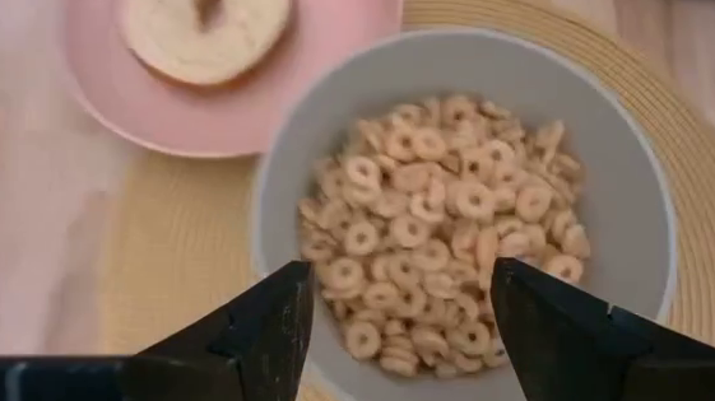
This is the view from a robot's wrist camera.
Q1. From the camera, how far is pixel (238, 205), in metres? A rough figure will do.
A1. 0.22 metres.

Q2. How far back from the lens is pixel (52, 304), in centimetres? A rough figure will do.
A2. 21 centimetres.

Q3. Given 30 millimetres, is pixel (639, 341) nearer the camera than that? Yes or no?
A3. No.

